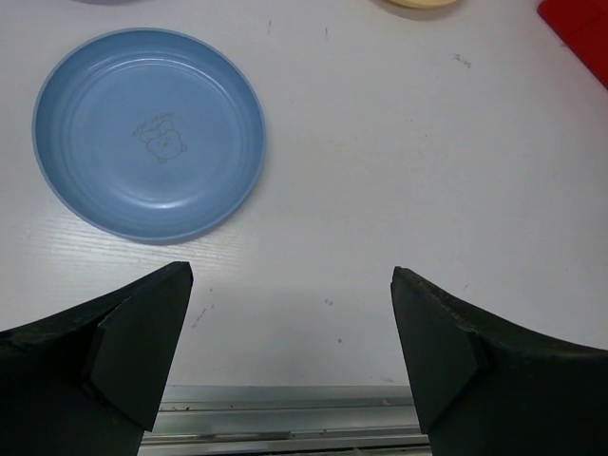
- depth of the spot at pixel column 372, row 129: 0.41 m
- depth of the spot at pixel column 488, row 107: 0.45 m
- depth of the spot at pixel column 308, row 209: 0.38 m
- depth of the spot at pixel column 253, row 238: 0.37 m
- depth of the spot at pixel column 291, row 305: 0.37 m
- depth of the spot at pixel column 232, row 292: 0.36 m
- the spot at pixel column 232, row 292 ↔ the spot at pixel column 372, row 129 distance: 0.23 m
